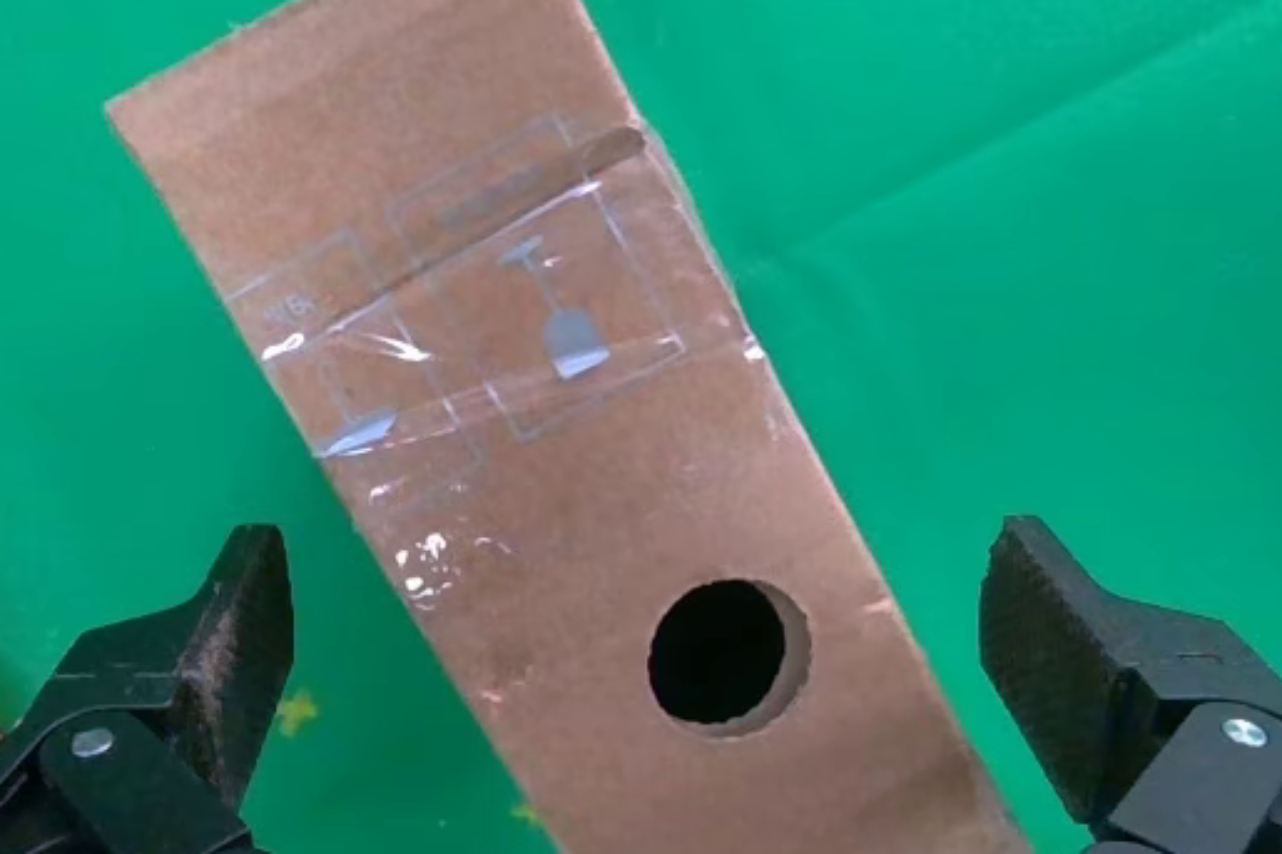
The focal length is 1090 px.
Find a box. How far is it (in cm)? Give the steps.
Pixel: (397, 150)
Endpoints: (419, 620), (792, 415)
Apparent size = √((792 - 419)² + (620 - 415)²) = 426 px
Physical size ≈ 5.3 cm
Distance = focal length · physical size / apparent size = 1090 · 5.3 / 426 = 13.6 cm
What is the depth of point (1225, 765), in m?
0.101
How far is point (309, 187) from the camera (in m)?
0.126
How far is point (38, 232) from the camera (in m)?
0.336
